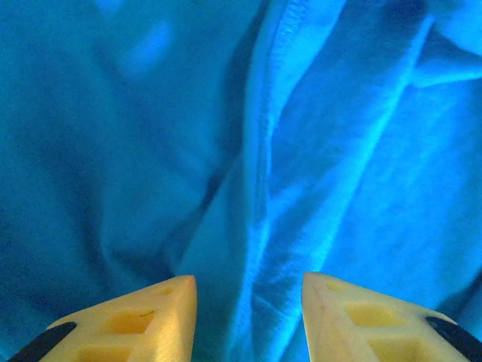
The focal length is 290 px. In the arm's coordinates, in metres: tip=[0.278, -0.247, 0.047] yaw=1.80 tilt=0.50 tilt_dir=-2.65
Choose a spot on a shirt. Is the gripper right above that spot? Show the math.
Shirt: pixel (340, 151)
Where the gripper would land: (253, 278)
Gap right in the image ~ 0.032 m
Gap up in the image ~ 0.045 m
Image right, in the arm's axes = (cos(yaw), sin(yaw)) = (cos(1.80), sin(1.80)) = (-0.227, 0.974)
Image up, in the arm's axes = (-sin(yaw), cos(yaw)) = (-0.974, -0.227)
Move = gap right * image right + gap up * image up = 0.032 * (-0.227, 0.974) + 0.045 * (-0.974, -0.227) = (-0.051, 0.021) m
Goal = tip + move = (0.278, -0.247) + (-0.051, 0.021) = (0.227, -0.226) m
Distance to move = sqrt((-0.051)**2 + 0.021**2) = 0.055 m
Lined up (within 0.02 m)? 0.055 >= 0.02, so no
